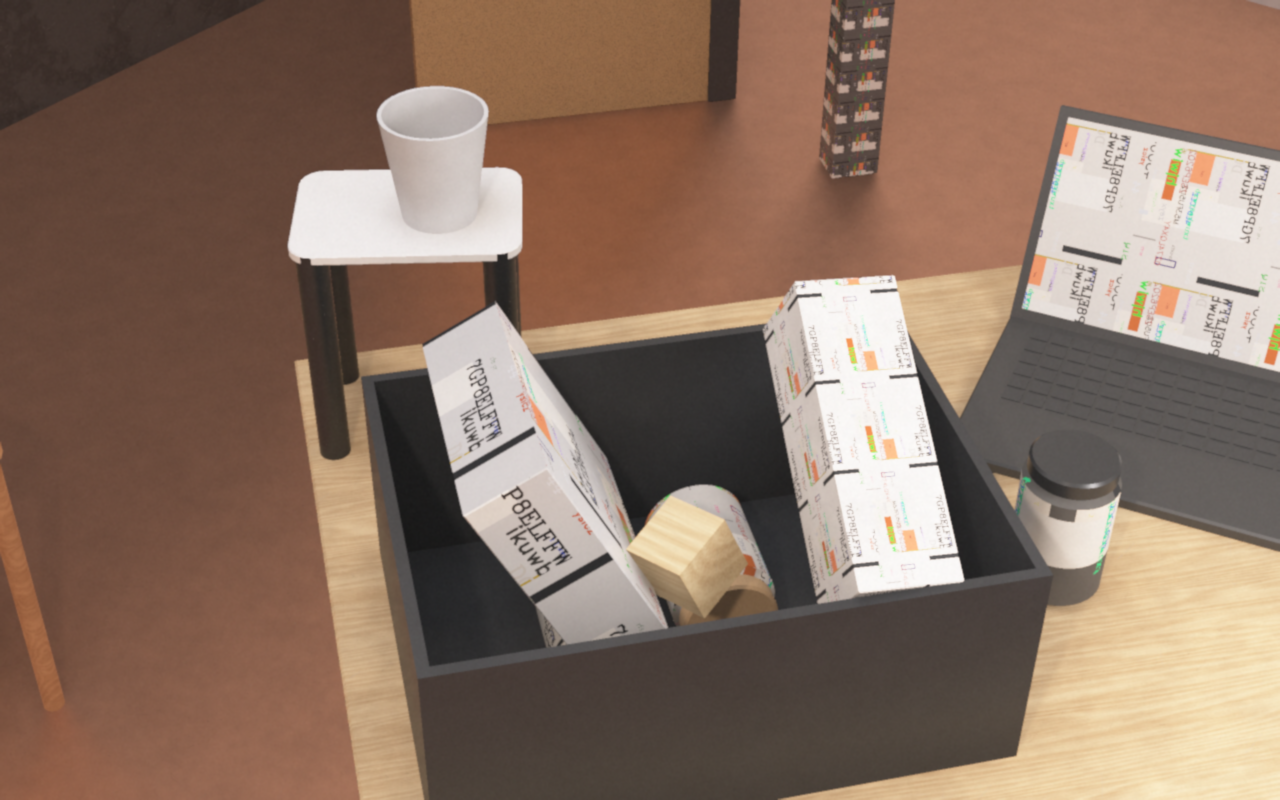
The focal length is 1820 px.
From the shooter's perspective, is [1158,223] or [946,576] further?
[1158,223]

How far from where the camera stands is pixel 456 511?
4.528 ft

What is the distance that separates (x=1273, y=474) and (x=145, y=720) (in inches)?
62.88

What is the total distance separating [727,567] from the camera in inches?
47.06

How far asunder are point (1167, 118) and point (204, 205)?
198.1 centimetres

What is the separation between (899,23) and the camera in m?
4.144

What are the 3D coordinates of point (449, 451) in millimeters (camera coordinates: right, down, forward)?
(-120, 32, 1142)

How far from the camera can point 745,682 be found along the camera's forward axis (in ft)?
3.715

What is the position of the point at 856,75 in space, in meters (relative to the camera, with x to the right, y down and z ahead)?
(0.413, -0.619, 3.466)

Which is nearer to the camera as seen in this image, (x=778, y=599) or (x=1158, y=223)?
(x=778, y=599)

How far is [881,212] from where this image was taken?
11.500 feet

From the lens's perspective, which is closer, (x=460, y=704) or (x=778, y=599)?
(x=460, y=704)

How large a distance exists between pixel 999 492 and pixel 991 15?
3179 millimetres

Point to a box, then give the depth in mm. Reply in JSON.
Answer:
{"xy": [859, 440], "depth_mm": 1152}

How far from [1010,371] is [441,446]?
523 mm

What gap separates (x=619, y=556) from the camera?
1.153 m

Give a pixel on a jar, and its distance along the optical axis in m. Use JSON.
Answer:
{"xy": [1070, 508], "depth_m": 1.292}

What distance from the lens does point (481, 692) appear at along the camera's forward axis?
3.554ft

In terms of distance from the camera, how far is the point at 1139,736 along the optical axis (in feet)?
4.125
